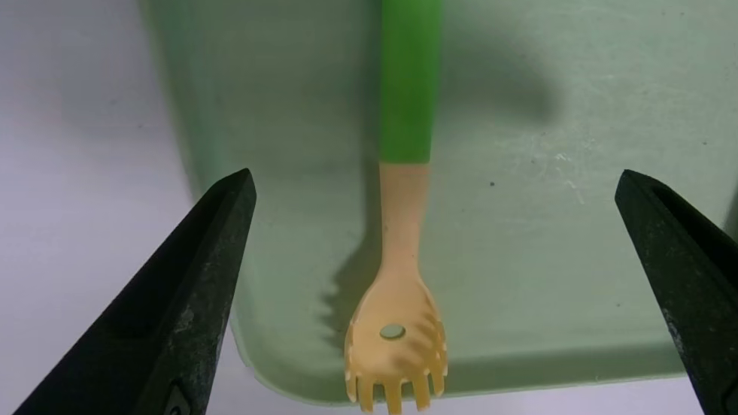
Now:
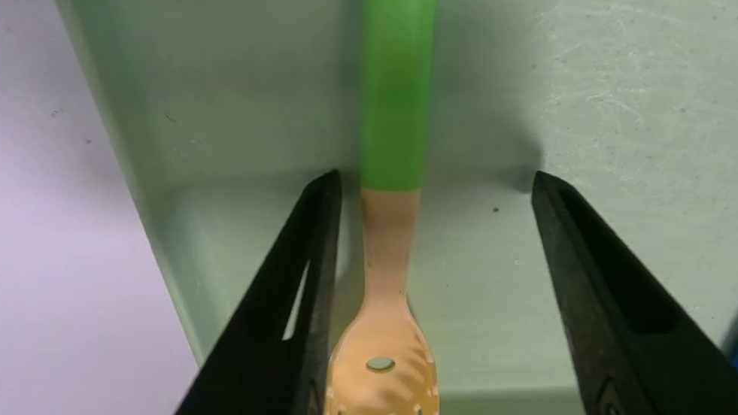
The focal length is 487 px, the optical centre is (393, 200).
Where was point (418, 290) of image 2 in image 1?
[427, 259]
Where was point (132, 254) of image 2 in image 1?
hidden
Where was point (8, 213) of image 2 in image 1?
[69, 197]
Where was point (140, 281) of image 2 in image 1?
hidden
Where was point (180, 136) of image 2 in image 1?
[224, 123]
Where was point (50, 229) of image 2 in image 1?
[105, 211]
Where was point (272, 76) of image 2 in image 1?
[305, 70]
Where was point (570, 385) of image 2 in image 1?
[563, 347]
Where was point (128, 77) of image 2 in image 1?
[183, 73]
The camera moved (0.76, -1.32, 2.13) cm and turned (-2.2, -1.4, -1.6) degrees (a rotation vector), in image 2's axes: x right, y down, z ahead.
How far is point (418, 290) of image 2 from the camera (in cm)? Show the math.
In image 1: (427, 259)
Lens distortion: small
Corrected for the turn = (427, 259) rotated by (2.2, 1.4, 1.6) degrees = (437, 241)
Disparity in y = 241 - 290 = -49 px
Pixels from centre = 241 - 200 = 41 px
Depth = (focal length * move down - pixels from centre * move ahead) / disparity = (487 * (-1.32) - 41 * 2.13) / (-49) = (-642.84 - 87.33) / (-49) = -730.17 / (-49) = 14.9 cm
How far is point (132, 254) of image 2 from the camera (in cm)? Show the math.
In image 1: hidden, so can't triangulate
Estimated depth ≈ 13.9 cm
